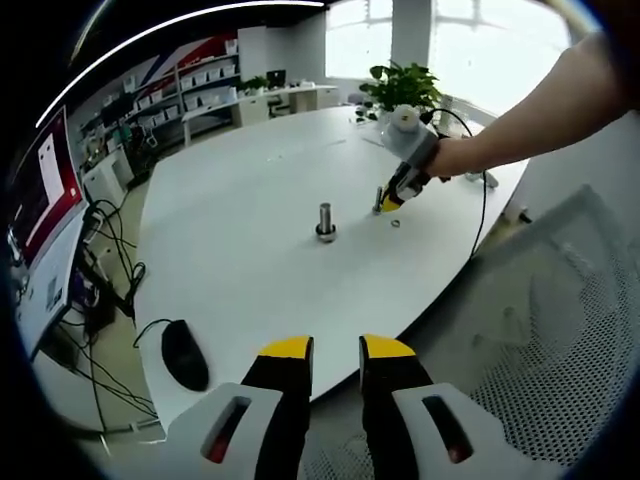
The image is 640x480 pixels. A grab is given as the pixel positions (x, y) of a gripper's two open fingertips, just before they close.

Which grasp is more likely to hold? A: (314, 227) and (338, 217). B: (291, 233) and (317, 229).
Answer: A

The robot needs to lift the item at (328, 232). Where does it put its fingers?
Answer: [[308, 223], [343, 219]]

